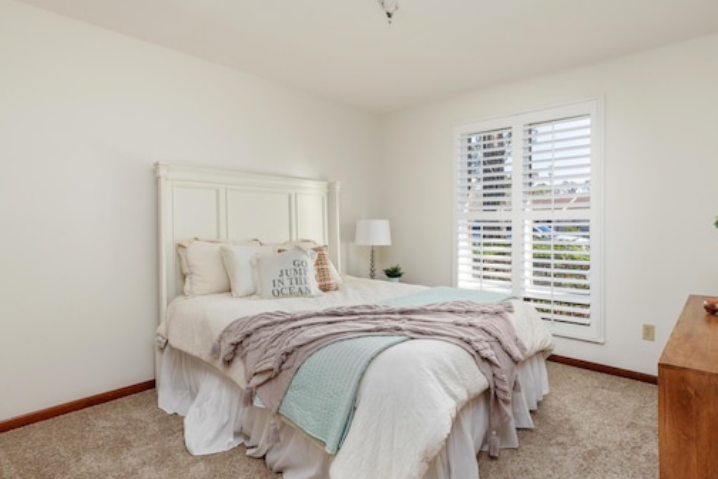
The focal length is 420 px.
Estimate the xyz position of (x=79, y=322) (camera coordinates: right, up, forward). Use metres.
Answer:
(-1.80, -0.54, 2.88)

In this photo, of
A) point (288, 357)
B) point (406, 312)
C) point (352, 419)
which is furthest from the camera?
point (406, 312)

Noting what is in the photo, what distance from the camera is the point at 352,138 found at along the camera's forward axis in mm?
4542

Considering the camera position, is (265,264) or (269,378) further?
(265,264)

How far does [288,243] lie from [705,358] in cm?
297

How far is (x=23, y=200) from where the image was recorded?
8.76 ft

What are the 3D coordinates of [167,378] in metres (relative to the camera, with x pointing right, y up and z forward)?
(-1.28, -0.94, 2.93)

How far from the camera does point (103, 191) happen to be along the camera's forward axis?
2960 mm

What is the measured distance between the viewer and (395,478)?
140cm

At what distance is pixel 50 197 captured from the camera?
2760mm

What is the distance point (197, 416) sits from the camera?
2.45 metres

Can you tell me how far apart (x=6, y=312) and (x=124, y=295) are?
2.00 ft

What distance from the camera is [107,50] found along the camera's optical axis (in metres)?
2.97

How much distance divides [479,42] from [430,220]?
6.13 feet

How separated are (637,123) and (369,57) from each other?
209cm

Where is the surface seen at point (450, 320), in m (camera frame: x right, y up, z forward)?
(0.48, -0.42, 2.11)

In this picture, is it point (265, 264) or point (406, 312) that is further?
point (265, 264)

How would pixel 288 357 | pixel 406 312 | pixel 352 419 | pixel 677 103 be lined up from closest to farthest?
pixel 352 419 < pixel 288 357 < pixel 406 312 < pixel 677 103

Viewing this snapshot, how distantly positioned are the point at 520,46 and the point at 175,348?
3.21 metres

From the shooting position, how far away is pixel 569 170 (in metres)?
3.27

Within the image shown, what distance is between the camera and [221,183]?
11.2ft

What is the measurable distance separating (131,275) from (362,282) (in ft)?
5.56
